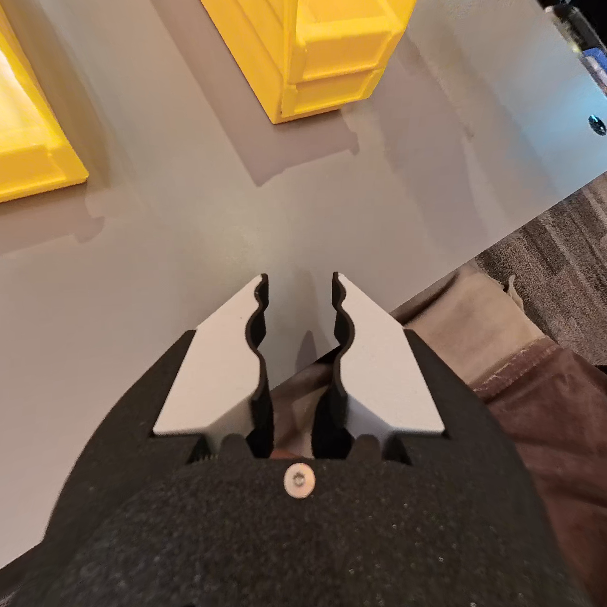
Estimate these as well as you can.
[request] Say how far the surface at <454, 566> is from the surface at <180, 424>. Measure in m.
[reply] 0.060 m
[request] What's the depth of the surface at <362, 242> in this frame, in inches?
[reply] 9.0 in
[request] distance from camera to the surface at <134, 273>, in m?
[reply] 0.175 m
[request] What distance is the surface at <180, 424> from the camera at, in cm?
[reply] 6.3 cm
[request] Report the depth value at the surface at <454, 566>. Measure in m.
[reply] 0.040 m
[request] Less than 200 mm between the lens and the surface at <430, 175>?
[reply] No
